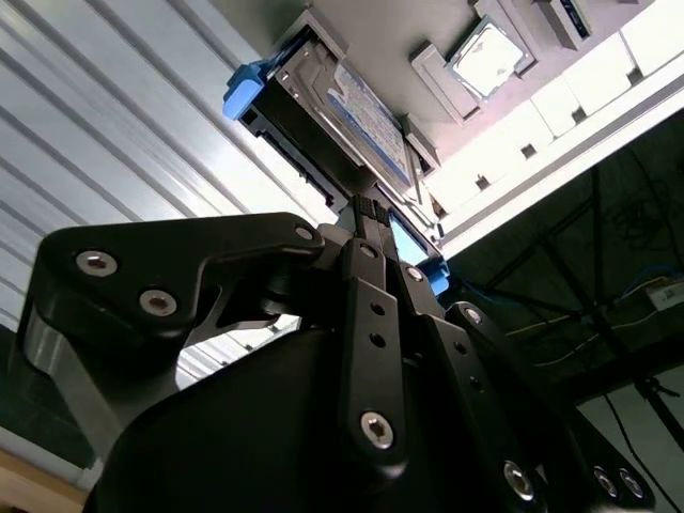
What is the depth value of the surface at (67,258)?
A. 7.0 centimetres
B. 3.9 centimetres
A. 7.0 centimetres
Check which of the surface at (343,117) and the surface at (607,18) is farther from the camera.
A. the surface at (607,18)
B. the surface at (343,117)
A. the surface at (607,18)
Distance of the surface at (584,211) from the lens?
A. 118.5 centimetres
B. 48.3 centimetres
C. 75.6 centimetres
A. 118.5 centimetres
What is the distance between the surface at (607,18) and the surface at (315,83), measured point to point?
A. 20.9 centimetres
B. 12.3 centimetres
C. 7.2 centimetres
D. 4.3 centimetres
A. 20.9 centimetres
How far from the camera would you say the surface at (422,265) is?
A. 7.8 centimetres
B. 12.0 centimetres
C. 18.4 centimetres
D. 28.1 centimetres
C. 18.4 centimetres
